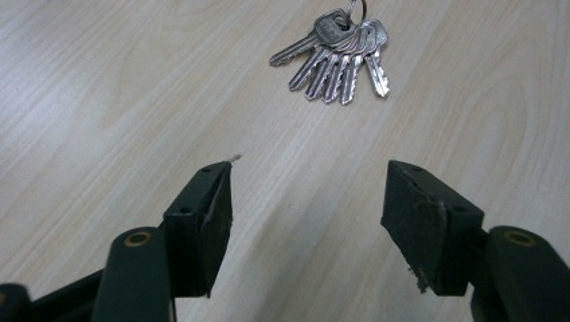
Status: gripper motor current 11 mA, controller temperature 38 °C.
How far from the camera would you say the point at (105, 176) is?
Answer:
About 15.1 cm.
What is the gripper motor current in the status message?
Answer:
11 mA
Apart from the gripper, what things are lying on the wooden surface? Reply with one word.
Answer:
Keys
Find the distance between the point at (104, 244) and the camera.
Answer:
About 13.8 cm.
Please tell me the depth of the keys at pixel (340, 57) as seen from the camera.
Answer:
About 16.7 cm.
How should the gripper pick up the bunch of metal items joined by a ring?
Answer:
Close the fingers gently around the bunch or its ring and lift slowly so nothing slips out.
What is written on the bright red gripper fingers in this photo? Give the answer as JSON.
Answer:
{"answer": null, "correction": "The gripper fingers are black, not bright red, and no writing can be made out on them."}
